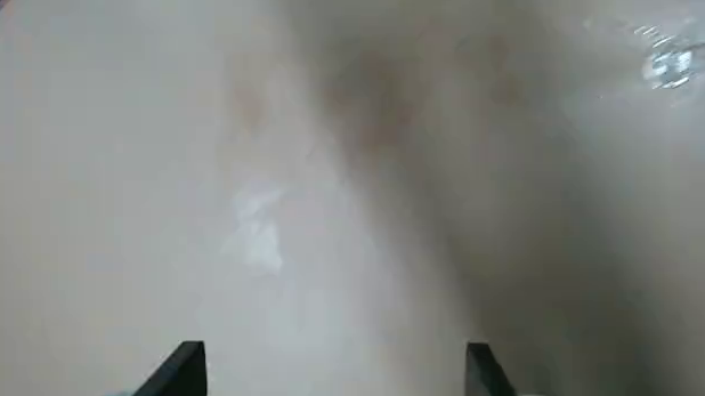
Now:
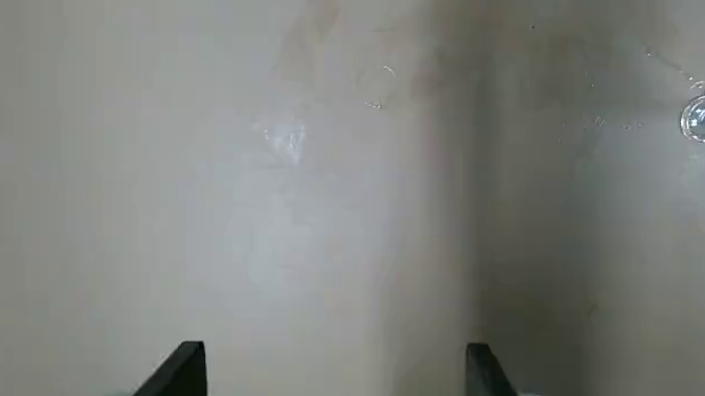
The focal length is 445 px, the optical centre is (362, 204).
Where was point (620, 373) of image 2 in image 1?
[695, 346]
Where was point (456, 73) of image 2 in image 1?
[405, 118]
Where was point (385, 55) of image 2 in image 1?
[325, 129]
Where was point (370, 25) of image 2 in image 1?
[298, 106]
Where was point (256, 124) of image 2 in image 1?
[222, 249]
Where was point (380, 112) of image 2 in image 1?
[343, 186]
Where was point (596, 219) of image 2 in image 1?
[604, 204]
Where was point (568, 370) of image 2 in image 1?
[641, 363]
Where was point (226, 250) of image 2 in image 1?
[243, 386]
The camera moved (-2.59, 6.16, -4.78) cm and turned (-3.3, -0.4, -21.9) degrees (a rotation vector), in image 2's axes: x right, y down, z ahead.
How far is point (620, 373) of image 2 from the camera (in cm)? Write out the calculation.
Match in image 1: (695, 346)
Lens distortion: small
Corrected for the turn = (695, 346) rotated by (3.3, 0.4, 21.9) degrees = (621, 431)
Shift in y = 431 - 373 = 58 px
Pixels from centre = 431 - 204 = 227 px
Depth = (focal length × move down - pixels from centre × move ahead) / shift = (445 × 6.16 - 227 × (-4.78)) / 58 = (2741.2 - (-1085.06)) / 58 = 3826.26 / 58 = 66.0 cm
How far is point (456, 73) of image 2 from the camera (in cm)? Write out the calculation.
Match in image 1: (405, 118)
Lens distortion: small
Corrected for the turn = (405, 118) rotated by (3.3, 0.4, 21.9) degrees = (443, 115)
Shift in y = 115 - 73 = 42 px
Pixels from centre = 115 - 204 = -89 px
Depth = (focal length × move down - pixels from centre × move ahead) / shift = (445 × 6.16 - (-89) × (-4.78)) / 42 = (2741.2 - 425.42) / 42 = 2315.78 / 42 = 55.1 cm
